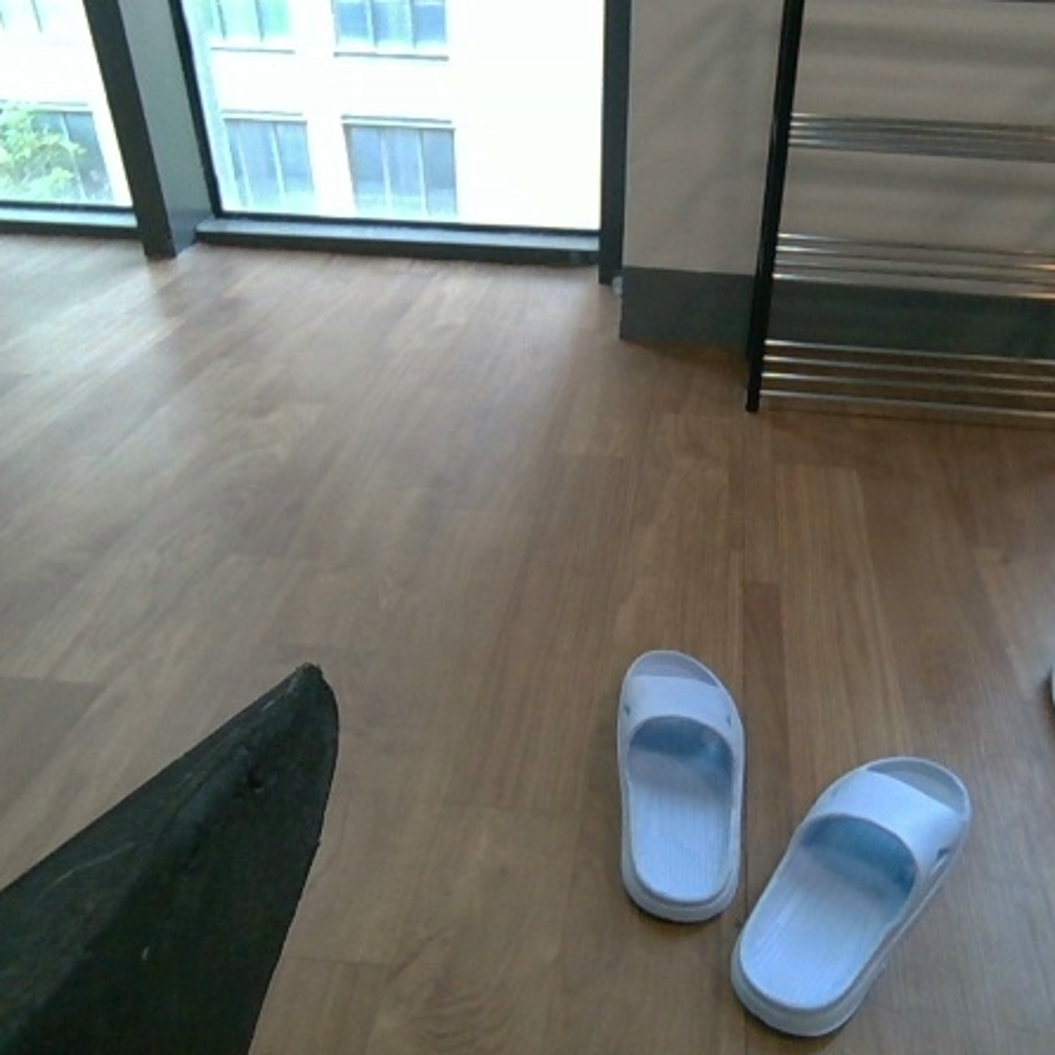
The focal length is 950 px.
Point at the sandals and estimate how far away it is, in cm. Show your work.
Pixel: (680, 779)
Opposite edges: (620, 787), (743, 787)
Span in pixels = 743 - 620 = 123 px
Actual span ~ 8.8 cm
Depth = focal length * actual span / span in pixels = 950 * 8.8 / 123 = 68.0 cm
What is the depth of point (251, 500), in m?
1.054
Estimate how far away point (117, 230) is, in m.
1.863
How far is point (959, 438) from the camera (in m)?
1.175
